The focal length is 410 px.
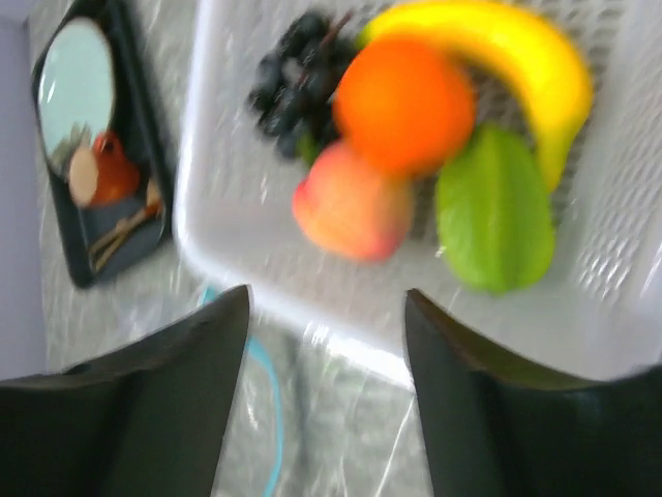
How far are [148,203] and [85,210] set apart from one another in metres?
0.168

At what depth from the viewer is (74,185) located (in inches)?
17.92

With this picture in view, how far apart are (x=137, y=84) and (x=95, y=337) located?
1.129 feet

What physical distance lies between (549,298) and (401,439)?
0.150 meters

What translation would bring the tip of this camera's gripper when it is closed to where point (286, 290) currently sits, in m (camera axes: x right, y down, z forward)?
(-0.024, 0.006, 0.079)

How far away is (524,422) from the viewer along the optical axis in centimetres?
5.3

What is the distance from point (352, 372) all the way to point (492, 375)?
0.265 m

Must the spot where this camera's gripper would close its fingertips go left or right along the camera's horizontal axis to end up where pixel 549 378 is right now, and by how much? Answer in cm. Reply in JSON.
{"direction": "right", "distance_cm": 4.2}

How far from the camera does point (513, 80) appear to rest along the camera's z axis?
0.212 m

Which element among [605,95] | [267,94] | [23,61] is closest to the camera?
[605,95]

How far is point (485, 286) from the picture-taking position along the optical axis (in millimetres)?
202

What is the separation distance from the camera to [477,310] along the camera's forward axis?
0.268m

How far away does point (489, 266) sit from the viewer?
0.650ft

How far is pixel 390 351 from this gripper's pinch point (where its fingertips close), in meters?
0.054

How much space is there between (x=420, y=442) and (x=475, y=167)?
0.203 m

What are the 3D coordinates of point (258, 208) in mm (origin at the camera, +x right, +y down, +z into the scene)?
(-60, -28, 304)

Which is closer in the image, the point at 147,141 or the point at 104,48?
the point at 147,141

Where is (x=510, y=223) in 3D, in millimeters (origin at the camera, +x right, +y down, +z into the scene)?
(84, -11, 198)

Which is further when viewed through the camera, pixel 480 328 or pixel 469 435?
pixel 480 328

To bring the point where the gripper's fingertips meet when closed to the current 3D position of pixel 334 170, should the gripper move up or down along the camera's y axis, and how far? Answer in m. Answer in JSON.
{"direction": "up", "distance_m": 0.062}

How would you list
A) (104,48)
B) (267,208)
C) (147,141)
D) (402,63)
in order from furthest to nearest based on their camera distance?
(104,48) > (147,141) > (267,208) > (402,63)

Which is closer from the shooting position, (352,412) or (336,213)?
(336,213)

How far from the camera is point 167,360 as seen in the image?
8.3 cm

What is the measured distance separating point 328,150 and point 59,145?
507mm

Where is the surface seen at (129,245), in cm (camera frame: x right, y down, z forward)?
(-25.7, -0.1, 49.7)

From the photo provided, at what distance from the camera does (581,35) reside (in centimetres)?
22.3

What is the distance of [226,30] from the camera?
25.4 cm
